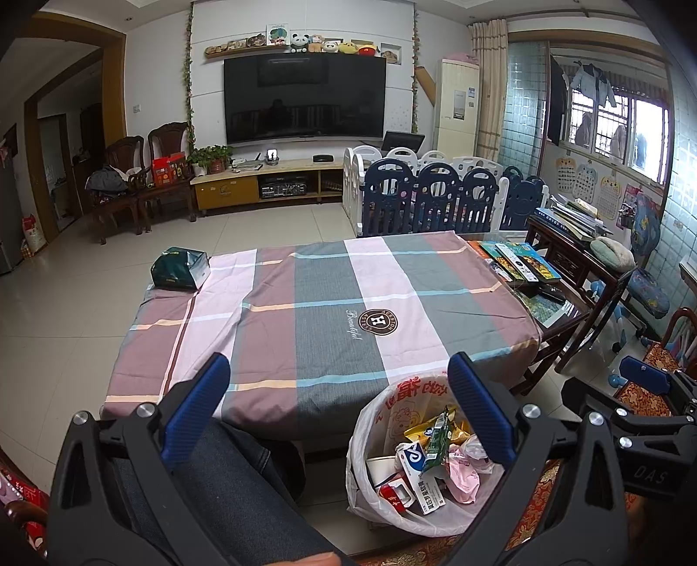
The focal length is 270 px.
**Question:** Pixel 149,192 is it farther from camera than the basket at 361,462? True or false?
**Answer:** true

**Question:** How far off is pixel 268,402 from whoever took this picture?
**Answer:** 1.3 ft

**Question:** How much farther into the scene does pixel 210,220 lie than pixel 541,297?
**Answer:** 5.6 ft

